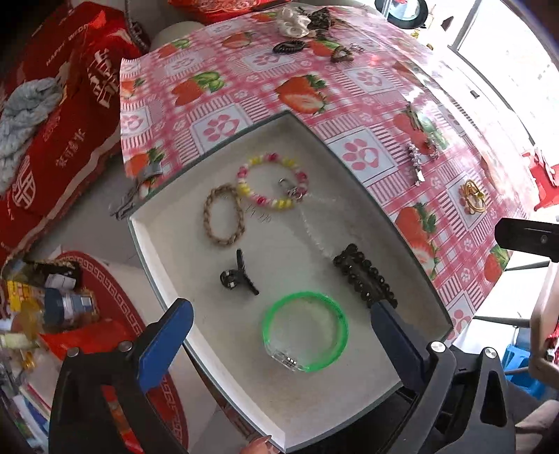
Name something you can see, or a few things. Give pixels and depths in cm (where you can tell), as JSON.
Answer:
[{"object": "black hair tie", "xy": [288, 47]}, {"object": "braided tan bracelet", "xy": [223, 215]}, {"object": "pink-yellow beaded bracelet", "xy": [273, 182]}, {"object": "black beaded clip", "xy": [365, 276], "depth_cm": 18.4}, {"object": "white tray", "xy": [167, 223], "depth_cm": 21.0}, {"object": "green bangle", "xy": [305, 331]}]

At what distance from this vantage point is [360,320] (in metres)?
0.185

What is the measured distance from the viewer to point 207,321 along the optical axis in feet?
0.621

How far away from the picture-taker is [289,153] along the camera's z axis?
0.724ft

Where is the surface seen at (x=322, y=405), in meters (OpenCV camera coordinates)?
(0.041, 0.170, 0.168)

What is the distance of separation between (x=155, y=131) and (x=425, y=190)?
0.375m

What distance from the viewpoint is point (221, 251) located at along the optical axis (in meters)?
0.202

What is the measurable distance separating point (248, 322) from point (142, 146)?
27.6 cm

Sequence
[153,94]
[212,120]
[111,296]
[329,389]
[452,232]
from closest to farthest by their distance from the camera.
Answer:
[329,389] < [452,232] < [212,120] < [153,94] < [111,296]

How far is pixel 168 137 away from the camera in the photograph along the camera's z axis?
0.243m

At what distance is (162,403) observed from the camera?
329 mm

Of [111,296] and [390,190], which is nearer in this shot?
[390,190]

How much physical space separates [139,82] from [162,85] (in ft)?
0.270

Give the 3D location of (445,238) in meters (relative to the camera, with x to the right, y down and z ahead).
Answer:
(0.197, 0.000, 0.206)

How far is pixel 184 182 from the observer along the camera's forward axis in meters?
0.203

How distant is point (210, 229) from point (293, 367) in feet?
0.507

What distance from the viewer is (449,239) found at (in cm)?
20.6

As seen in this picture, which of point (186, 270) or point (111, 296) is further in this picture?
point (111, 296)
